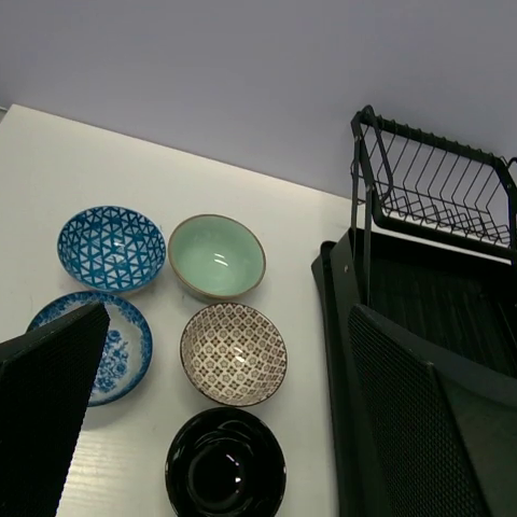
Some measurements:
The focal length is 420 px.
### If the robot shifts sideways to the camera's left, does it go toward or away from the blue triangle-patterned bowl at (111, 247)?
Toward.

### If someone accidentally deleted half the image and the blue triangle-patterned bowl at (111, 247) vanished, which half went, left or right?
Left.

